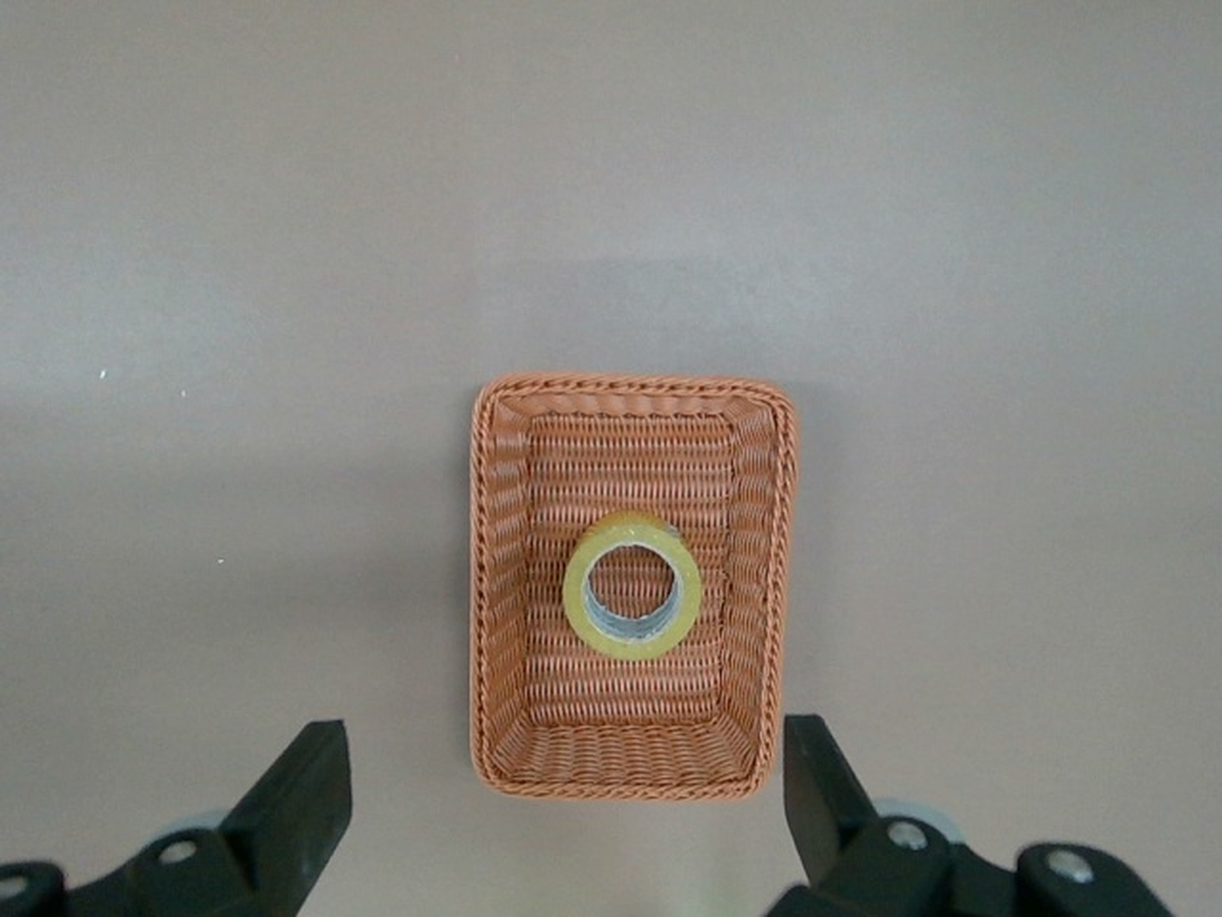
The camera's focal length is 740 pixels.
the tape - width (cm)	10.9
width (the basket) (cm)	24.4
the tape near (625, 639) ↔ the basket near (569, 721) distance (cm)	10.8
